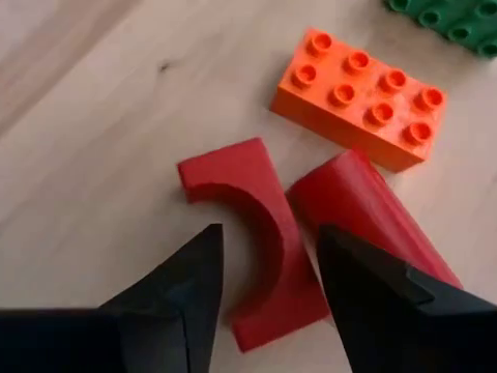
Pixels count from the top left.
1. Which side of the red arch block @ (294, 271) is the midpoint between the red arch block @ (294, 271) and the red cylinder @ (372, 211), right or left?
right
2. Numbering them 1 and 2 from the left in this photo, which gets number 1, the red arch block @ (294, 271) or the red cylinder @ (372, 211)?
the red arch block
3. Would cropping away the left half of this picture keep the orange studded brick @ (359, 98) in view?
yes
